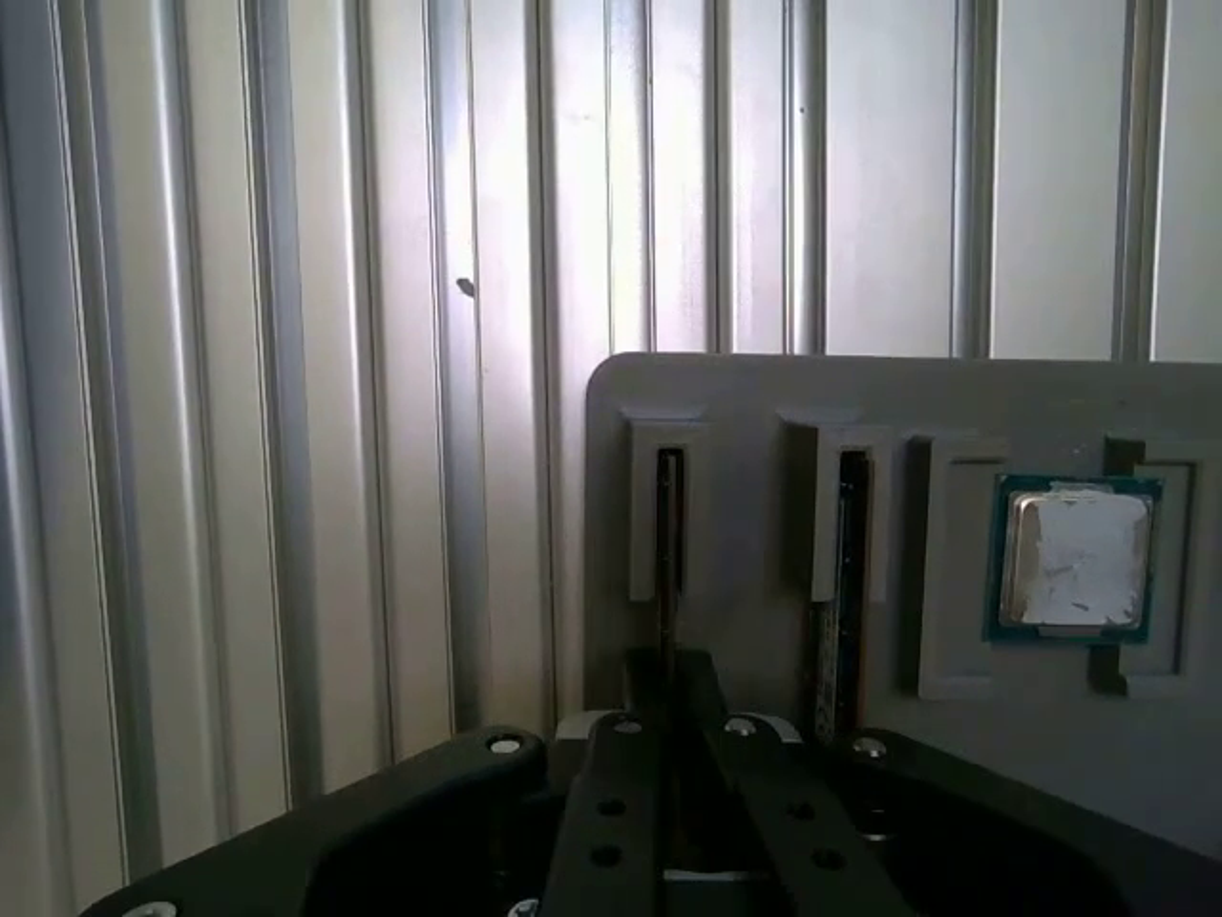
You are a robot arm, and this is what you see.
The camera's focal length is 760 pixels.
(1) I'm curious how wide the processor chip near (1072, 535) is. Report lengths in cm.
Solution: 3.4 centimeters.
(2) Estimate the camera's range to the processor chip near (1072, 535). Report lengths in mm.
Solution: 160 millimeters.
